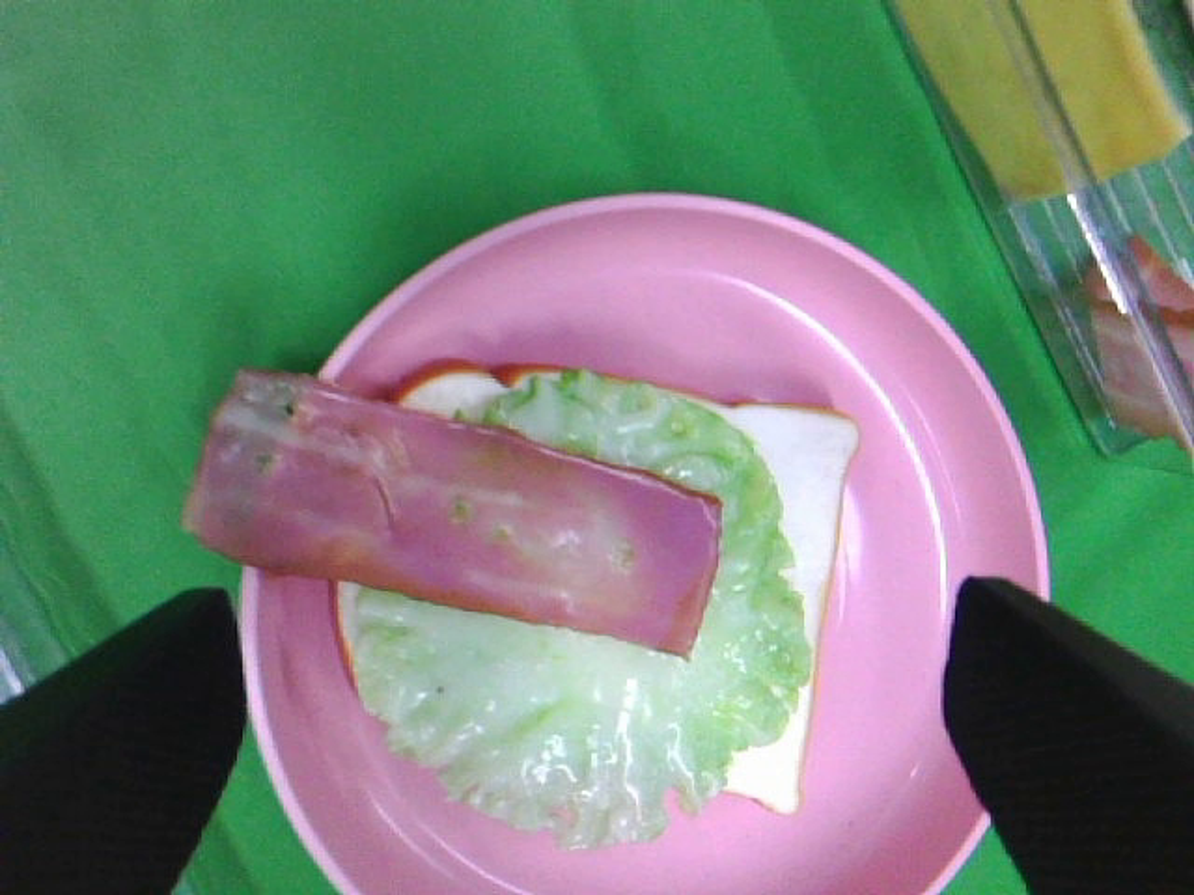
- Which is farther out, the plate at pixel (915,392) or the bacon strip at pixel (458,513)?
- the plate
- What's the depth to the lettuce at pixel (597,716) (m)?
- 0.232 metres
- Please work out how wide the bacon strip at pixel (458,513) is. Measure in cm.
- 4.2 centimetres
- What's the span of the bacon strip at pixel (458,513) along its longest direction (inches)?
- 4.9 inches
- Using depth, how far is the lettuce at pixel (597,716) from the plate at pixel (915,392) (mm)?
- 125 millimetres
